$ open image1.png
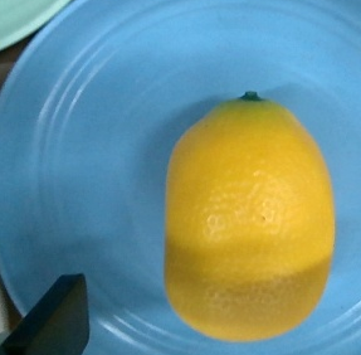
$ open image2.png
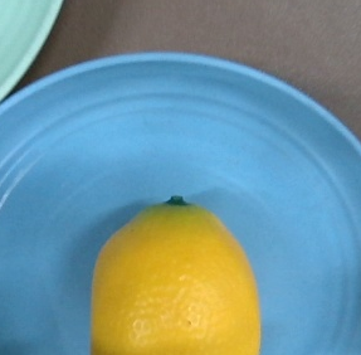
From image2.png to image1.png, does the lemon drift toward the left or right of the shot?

Right.

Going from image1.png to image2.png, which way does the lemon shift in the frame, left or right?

Left.

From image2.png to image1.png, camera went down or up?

Down.

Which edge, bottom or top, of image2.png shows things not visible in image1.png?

Top.

